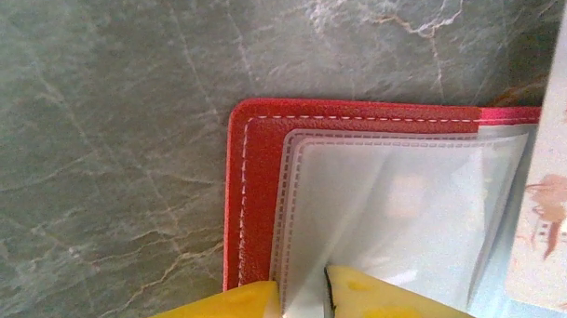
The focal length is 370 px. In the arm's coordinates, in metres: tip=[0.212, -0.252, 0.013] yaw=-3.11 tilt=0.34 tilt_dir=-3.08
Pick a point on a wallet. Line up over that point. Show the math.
Wallet: at (404, 193)
Spot straight below the gripper: (298, 285)
Gap right in the picture ≈ 0.027 m
Gap up in the picture ≈ 0.023 m
Picture right, in the arm's axes = (cos(yaw), sin(yaw)) = (cos(-3.11), sin(-3.11)) = (-1.000, -0.032)
Picture up, in the arm's axes = (-sin(yaw), cos(yaw)) = (0.032, -1.000)
Move = gap right × picture right + gap up × picture up = 0.027 × (-1.000, -0.032) + 0.023 × (0.032, -1.000) = (-0.026, -0.024) m
Goal = tip + move = (0.212, -0.252) + (-0.026, -0.024) = (0.186, -0.276) m
Distance to move = √((-0.026)² + (-0.024)²) = 0.035 m
Already lined up (within 0.02 m)? 0.035 ≥ 0.02, so no
